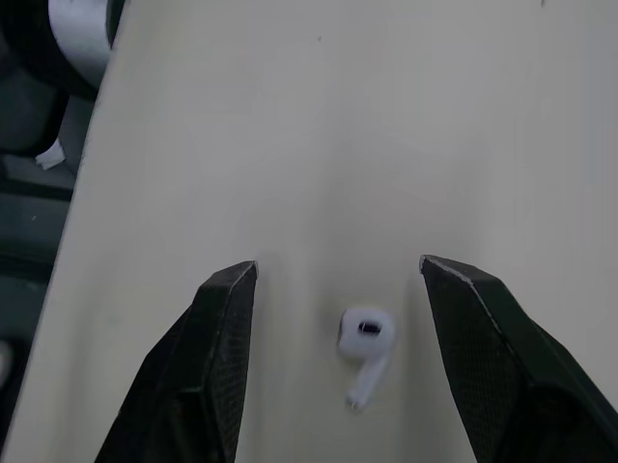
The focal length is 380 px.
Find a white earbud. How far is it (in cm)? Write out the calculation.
Position in the image: (368, 328)
Endpoints: (359, 408), (369, 308)
Span in the image = √((369 - 359)² + (408 - 308)²) = 100 px
Actual span ≈ 2.8 cm
Distance = focal length × actual span / span in the image = 380 × 2.8 / 100 = 10.6 cm
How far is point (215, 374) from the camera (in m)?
0.064
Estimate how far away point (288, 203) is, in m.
0.116
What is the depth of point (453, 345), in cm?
8.4
